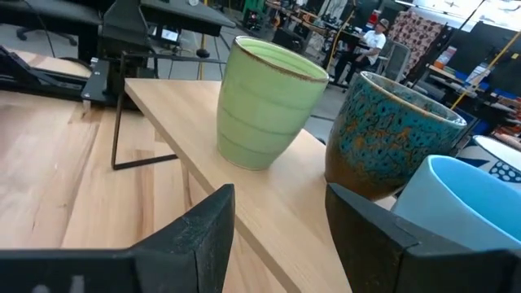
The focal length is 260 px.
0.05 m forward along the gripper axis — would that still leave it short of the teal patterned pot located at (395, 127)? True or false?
True.

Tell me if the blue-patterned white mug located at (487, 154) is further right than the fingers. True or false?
True.

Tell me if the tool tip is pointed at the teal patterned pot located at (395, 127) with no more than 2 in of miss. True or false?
False.

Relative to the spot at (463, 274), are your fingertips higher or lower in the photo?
In the photo, the fingertips appear higher than the spot at (463, 274).

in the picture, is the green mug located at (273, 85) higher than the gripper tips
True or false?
True.

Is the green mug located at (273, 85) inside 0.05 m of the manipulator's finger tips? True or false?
False.

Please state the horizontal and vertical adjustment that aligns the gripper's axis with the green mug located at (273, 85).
Move the gripper 0.1 cm to the right and 3.0 cm up.

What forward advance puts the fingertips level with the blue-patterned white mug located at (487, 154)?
8.0 cm ahead.

